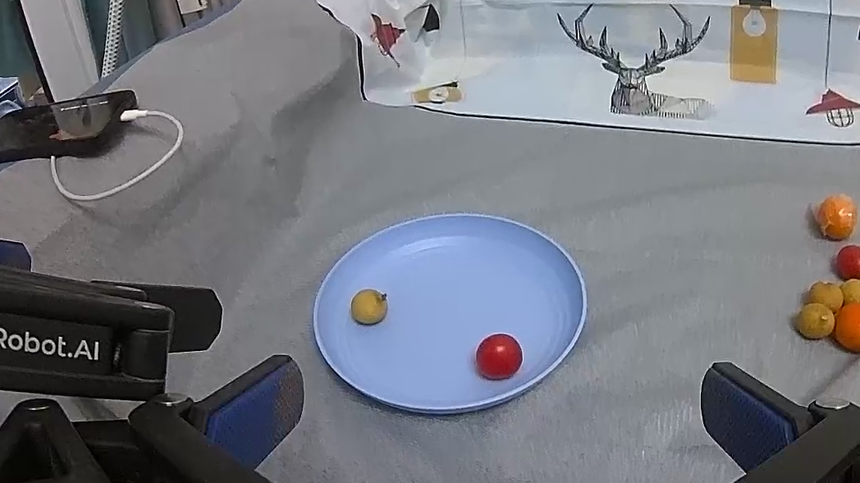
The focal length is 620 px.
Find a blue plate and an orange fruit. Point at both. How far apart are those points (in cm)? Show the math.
Blue plate: at (456, 278), depth: about 48.3 cm
Orange fruit: at (857, 330), depth: about 38.5 cm
Difference in the image plane: about 29.4 cm
Depth difference = 48.3 - 38.5 = 9.8 cm
Distance = sqrt(difference in the image plane^2 + depth difference^2) = sqrt(29.4^2 + 9.8^2) = 31.0 cm
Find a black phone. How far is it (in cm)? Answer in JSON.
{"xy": [82, 126], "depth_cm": 39.1}
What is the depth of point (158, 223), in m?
0.419
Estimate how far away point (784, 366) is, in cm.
39.1
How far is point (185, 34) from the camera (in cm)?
53.8
